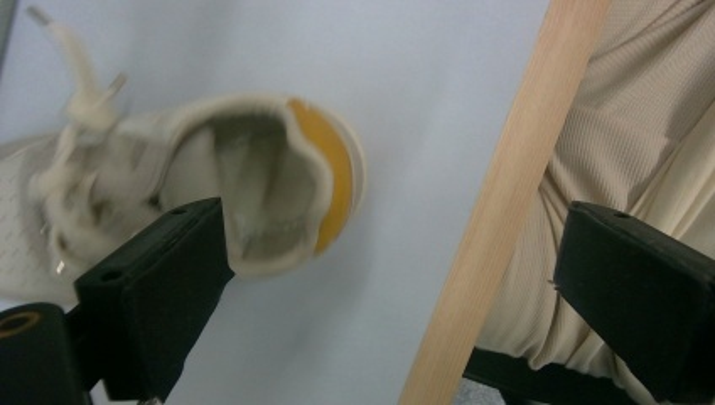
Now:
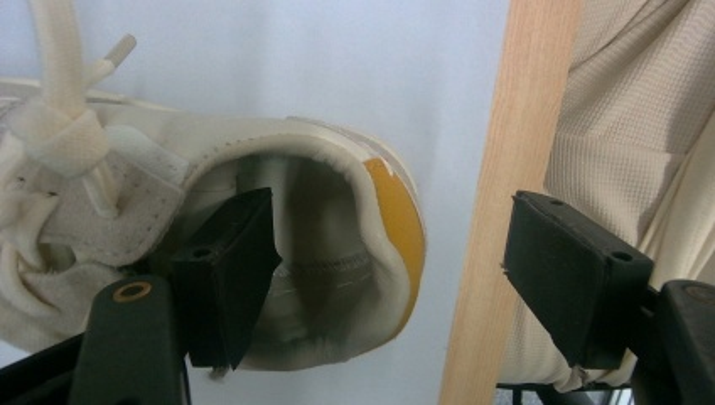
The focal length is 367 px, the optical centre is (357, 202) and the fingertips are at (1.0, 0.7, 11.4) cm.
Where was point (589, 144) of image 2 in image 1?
[600, 118]
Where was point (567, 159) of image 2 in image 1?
[579, 128]
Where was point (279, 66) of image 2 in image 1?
out of view
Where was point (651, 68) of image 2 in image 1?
[661, 67]
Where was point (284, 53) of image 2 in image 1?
out of view
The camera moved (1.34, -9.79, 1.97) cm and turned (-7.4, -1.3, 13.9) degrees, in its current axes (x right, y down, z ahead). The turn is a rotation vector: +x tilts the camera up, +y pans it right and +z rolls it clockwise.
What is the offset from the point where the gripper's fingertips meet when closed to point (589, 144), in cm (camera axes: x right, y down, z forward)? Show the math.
In image 1: (600, 118)
Lens distortion: small
With the camera's turn undone = (600, 118) rotated by (7.4, 1.3, -13.9) degrees = (590, 3)
Disparity in y = 3 - 144 = -141 px
Pixels from centre = 3 - 202 = -199 px
Depth = (focal length * move down - pixels from centre * move ahead) / disparity = (367 * (-9.79) - (-199) * 1.97) / (-141) = (-3592.93 - (-392.03)) / (-141) = -3200.9 / (-141) = 22.7 cm
Right of the camera ≈ 14.5 cm
Down from the camera ≈ -3.7 cm
From the fingertips = (right, down, depth) - fingertips = (14.5, -3.7, 22.7) - (1.0, 0.7, 11.4) = (13.5, -4.4, 11.3) cm
Between the fingers? no
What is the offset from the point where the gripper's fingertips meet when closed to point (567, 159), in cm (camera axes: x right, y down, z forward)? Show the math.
In image 1: (579, 128)
Lens distortion: small
With the camera's turn undone = (579, 128) rotated by (7.4, 1.3, -13.9) degrees = (569, 20)
Disparity in y = 20 - 159 = -139 px
Pixels from centre = 20 - 202 = -182 px
Depth = (focal length * move down - pixels from centre * move ahead) / disparity = (367 * (-9.79) - (-182) * 1.97) / (-139) = (-3592.93 - (-358.54)) / (-139) = -3234.39 / (-139) = 23.3 cm
Right of the camera = (x - centre x) * depth / focal length = (567 - 357) * 23.3 / 367 = 13.3 cm
Down from the camera = (y - centre y) * depth / focal length = (159 - 202) * 23.3 / 367 = -2.7 cm
From the fingertips = (right, down, depth) - fingertips = (13.3, -2.7, 23.3) - (1.0, 0.7, 11.4) = (12.3, -3.4, 11.9) cm
Between the fingers? no
